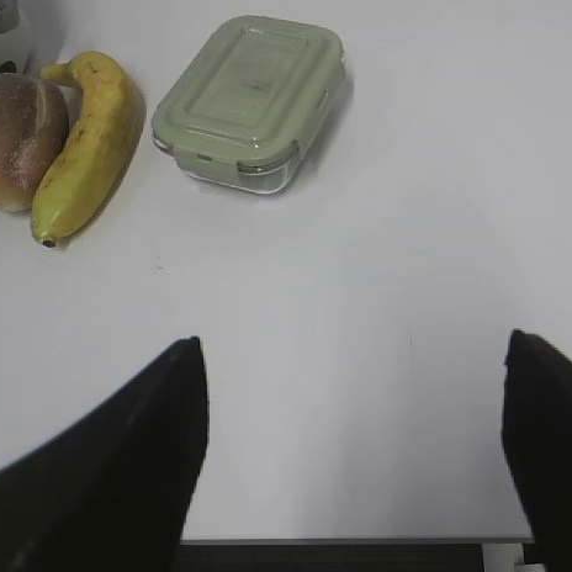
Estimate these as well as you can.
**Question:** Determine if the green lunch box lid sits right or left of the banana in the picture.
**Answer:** Right.

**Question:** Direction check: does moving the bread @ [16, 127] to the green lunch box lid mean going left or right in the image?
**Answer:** Right.

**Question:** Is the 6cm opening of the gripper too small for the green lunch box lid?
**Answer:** Yes.

